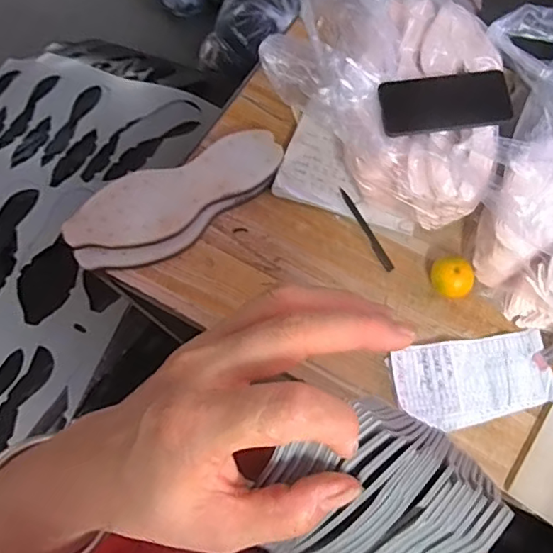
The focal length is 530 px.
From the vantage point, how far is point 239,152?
740mm

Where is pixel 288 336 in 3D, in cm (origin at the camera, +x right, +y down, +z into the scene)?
(0.6, 2.2, 19.9)

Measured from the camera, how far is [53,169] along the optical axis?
45.26 inches

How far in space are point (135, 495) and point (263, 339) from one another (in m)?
0.07

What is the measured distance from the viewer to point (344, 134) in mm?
649

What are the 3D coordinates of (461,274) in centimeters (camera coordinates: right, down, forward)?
(24.1, -0.3, 65.7)

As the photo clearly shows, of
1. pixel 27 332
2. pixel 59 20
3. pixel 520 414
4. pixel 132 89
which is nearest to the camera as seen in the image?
pixel 520 414

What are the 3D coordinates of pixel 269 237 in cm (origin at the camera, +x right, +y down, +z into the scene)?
(-0.4, -5.4, 75.5)

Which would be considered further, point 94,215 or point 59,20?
point 59,20

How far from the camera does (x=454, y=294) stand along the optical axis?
2.175 ft

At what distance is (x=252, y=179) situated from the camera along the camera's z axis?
29.08 inches

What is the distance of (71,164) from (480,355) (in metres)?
0.89

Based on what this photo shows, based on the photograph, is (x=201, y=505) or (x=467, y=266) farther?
(x=467, y=266)

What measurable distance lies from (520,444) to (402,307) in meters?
0.22

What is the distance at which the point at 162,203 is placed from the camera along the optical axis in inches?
28.71

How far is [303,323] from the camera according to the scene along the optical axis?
200 mm

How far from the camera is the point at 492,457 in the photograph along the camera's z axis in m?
0.61

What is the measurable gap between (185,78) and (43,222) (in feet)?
1.48

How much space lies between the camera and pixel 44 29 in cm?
196.2

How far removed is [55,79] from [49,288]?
51.7 cm

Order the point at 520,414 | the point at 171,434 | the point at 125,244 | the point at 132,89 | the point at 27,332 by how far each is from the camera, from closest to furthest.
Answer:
the point at 171,434 → the point at 520,414 → the point at 125,244 → the point at 27,332 → the point at 132,89

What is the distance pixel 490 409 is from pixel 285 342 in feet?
1.71
